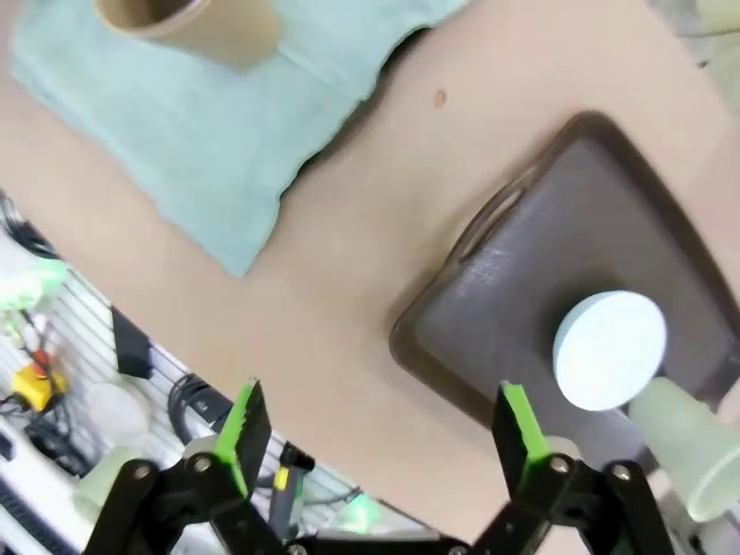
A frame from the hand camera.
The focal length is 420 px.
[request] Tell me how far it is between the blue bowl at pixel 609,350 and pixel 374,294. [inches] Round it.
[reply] 9
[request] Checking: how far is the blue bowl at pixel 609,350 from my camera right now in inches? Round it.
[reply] 13
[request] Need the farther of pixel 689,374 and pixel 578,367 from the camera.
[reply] pixel 689,374
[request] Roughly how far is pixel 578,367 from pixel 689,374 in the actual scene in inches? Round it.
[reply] 8
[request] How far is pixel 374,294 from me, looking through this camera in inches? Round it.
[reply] 15
